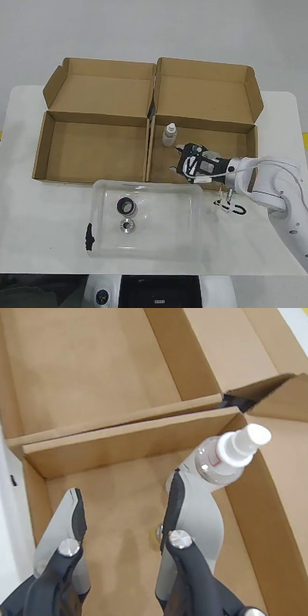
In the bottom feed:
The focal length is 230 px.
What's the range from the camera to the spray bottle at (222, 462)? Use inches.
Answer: About 6.4 in.
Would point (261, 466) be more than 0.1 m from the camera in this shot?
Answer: Yes.
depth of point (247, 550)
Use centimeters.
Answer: About 25.6 cm.
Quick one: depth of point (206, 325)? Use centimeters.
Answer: About 28.7 cm.
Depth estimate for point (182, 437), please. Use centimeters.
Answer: About 25.1 cm.
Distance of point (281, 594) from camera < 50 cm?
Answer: Yes.
